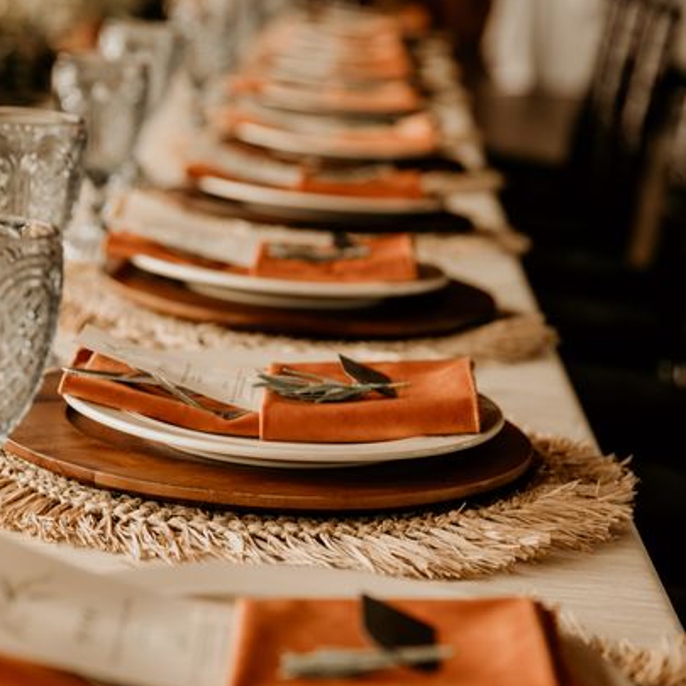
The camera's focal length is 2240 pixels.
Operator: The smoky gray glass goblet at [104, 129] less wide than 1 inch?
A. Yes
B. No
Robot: B
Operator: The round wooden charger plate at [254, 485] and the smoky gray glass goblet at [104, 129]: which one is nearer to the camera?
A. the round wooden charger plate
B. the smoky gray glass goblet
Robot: A
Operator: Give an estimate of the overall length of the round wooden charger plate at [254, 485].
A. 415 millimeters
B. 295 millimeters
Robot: B
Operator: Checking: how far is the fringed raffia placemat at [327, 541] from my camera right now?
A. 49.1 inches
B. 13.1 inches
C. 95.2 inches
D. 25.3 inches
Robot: A
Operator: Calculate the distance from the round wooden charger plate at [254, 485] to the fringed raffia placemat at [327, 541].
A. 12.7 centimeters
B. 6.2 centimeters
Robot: B
